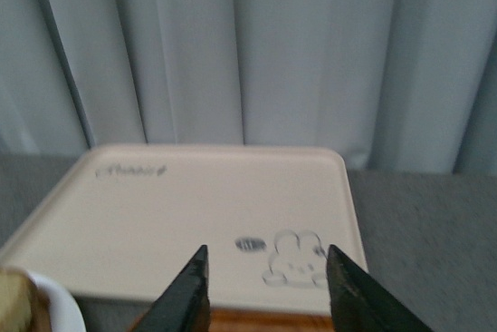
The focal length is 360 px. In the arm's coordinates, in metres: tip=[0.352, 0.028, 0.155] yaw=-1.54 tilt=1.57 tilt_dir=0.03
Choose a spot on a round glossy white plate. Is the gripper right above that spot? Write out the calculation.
Round glossy white plate: pixel (69, 329)
Where the gripper would land: below the image
Error right in the image ≈ -0.148 m
Error up in the image ≈ 0.102 m
Image right, in the arm's axes = (cos(yaw), sin(yaw)) = (cos(-1.54), sin(-1.54)) = (0.031, -1.000)
Image up, in the arm's axes = (-sin(yaw), cos(yaw)) = (1.000, 0.031)
Move = error right × image right + error up × image up = -0.148 × (0.031, -1.000) + 0.102 × (1.000, 0.031) = (0.097, 0.151) m
Goal = tip + move = (0.352, 0.028) + (0.097, 0.151) = (0.449, 0.179) m
Distance to move = √(0.097² + 0.151²) = 0.179 m
Lined up (within 0.02 m)? 0.179 ≥ 0.02, so no
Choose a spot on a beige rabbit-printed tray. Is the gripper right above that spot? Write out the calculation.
Beige rabbit-printed tray: pixel (133, 209)
Where the gripper would land: below the image
Error right in the image ≈ -0.146 m
Error up in the image ≈ 0.287 m
Image right, in the arm's axes = (cos(yaw), sin(yaw)) = (cos(-1.54), sin(-1.54)) = (0.031, -1.000)
Image up, in the arm's axes = (-sin(yaw), cos(yaw)) = (1.000, 0.031)
Move = error right × image right + error up × image up = -0.146 × (0.031, -1.000) + 0.287 × (1.000, 0.031) = (0.282, 0.155) m
Goal = tip + move = (0.352, 0.028) + (0.282, 0.155) = (0.634, 0.183) m
Distance to move = √(0.282² + 0.155²) = 0.322 m
Lined up (within 0.02 m)? 0.322 ≥ 0.02, so no
